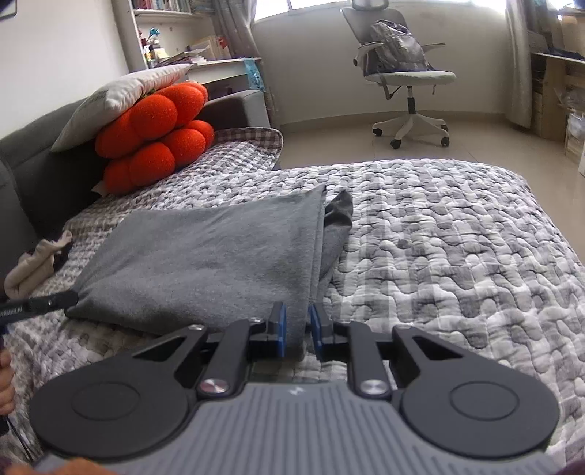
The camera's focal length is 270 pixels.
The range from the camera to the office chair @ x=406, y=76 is 1214 mm.
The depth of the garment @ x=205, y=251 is 256 mm.
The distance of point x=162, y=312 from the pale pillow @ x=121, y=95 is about 630 mm.
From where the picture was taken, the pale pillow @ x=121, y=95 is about 510 mm away.
